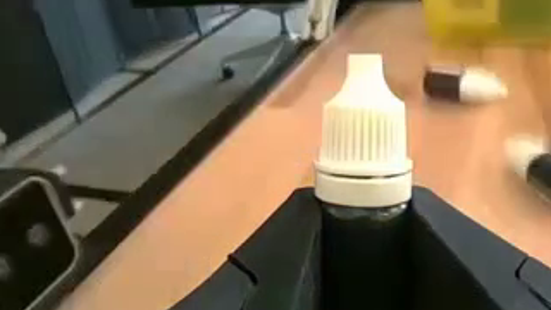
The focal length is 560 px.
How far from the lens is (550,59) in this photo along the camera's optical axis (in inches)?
14.17

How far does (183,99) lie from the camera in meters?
2.599

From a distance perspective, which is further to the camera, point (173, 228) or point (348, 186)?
point (173, 228)

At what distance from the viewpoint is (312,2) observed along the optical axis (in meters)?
0.485

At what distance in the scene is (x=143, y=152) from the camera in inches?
86.20

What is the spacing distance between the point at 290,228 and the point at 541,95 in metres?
0.282

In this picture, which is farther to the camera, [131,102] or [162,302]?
[131,102]

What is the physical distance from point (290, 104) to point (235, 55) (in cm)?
267.4

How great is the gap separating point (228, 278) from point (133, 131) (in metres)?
2.382

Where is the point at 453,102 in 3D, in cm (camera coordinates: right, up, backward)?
(10.7, 3.1, -32.6)

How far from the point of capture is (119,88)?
9.210 ft

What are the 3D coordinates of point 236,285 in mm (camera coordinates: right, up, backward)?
(-4, -16, -70)

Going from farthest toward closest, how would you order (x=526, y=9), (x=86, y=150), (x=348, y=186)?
(x=86, y=150) → (x=526, y=9) → (x=348, y=186)

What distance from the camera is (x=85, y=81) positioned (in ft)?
8.419

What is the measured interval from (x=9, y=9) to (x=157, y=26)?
86.3 cm

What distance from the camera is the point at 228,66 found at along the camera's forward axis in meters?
2.854

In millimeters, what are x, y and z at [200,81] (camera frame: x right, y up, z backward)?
(-360, 361, -2766)

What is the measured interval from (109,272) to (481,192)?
164 mm

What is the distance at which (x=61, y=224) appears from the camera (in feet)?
0.741

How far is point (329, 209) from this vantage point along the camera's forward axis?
0.094 metres

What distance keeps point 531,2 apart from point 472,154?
161 mm

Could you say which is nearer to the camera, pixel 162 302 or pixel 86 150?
pixel 162 302

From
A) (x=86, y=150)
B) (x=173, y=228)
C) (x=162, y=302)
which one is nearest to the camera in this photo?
(x=162, y=302)
